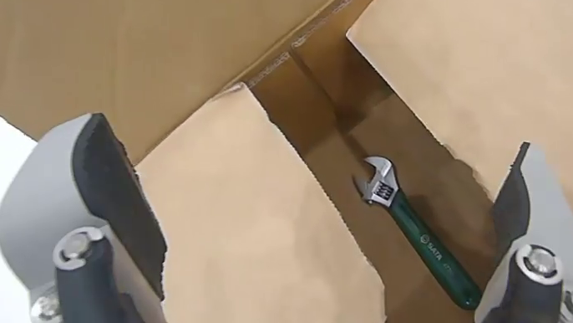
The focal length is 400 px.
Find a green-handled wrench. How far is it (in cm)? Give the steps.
Position in the image: (418, 235)
Endpoints: (372, 173), (467, 309)
Span in the image = sqrt((467 - 372)**2 + (309 - 173)**2) = 166 px
Physical span ~ 13.6 cm
Depth = focal length * physical span / span in the image = 400 * 13.6 / 166 = 32.8 cm
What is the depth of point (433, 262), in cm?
33.6
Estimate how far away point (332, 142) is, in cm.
39.5
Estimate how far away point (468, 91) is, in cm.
23.8
